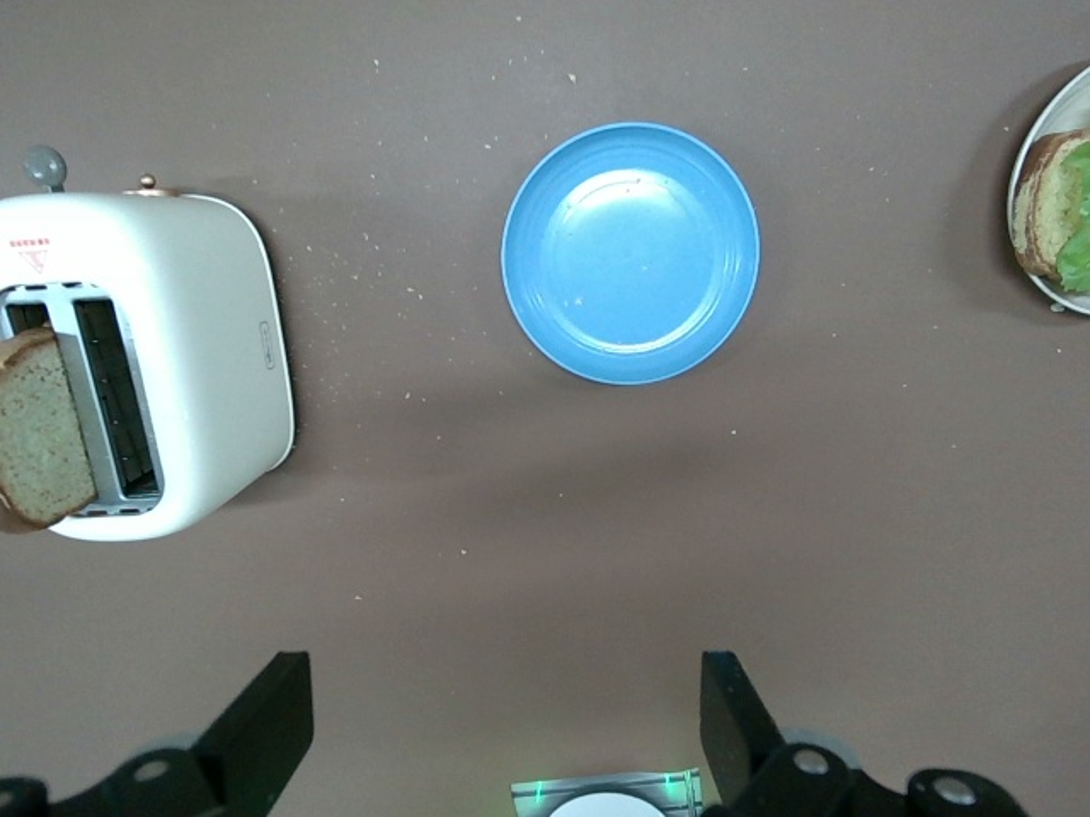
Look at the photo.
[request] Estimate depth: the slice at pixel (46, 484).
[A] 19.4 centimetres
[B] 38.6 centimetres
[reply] [B]
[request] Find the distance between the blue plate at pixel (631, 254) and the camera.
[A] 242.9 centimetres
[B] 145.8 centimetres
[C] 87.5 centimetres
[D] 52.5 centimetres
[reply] [D]
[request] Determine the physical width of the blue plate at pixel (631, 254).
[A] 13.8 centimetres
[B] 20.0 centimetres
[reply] [B]
